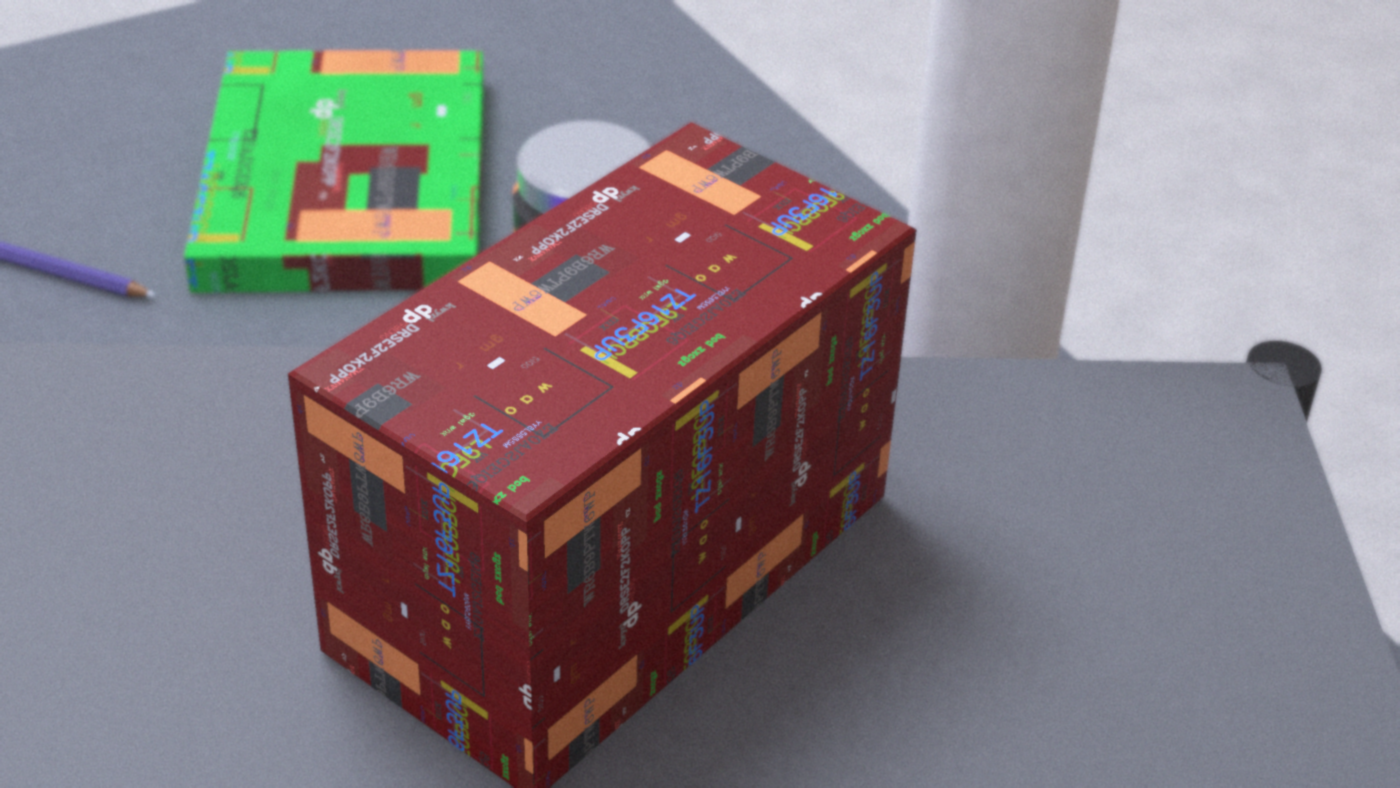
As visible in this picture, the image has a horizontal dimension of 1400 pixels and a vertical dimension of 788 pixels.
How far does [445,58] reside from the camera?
1.123m

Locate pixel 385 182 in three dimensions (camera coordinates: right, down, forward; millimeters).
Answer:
(-155, -104, 1030)

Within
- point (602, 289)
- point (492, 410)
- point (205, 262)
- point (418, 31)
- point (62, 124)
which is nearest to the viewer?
point (492, 410)

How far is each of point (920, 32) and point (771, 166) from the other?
214.0 cm

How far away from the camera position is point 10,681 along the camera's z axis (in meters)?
0.438

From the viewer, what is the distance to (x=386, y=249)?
0.988 m

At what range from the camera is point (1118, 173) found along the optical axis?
232.2cm

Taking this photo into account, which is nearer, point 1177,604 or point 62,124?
point 1177,604

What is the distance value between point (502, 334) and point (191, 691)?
105mm

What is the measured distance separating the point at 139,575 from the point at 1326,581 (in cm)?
26.7

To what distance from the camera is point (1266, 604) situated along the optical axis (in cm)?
46.8

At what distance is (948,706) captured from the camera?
17.39 inches

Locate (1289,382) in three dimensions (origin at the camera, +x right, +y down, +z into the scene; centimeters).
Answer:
(14.9, -0.3, 53.0)

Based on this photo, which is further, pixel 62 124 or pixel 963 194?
pixel 62 124

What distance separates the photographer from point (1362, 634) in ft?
1.516

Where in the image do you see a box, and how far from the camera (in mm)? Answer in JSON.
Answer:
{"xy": [599, 446], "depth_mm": 384}

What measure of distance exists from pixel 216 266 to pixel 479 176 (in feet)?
0.471

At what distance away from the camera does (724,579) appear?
44.2 centimetres
